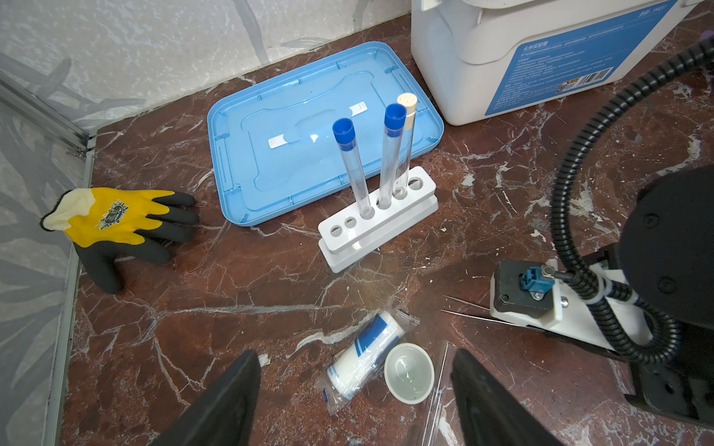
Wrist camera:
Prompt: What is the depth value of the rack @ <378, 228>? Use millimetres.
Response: Somewhere near 286 mm.

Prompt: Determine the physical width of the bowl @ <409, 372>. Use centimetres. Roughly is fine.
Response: About 4 cm, judging by the image.

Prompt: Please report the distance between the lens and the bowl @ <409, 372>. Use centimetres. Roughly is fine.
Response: Around 24 cm.

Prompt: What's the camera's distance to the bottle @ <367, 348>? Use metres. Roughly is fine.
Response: 0.25 m.

